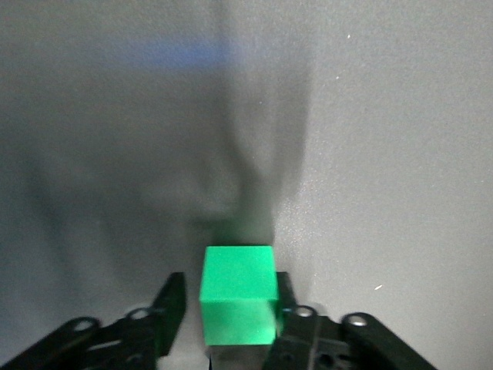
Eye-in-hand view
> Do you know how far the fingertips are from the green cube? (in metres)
0.037
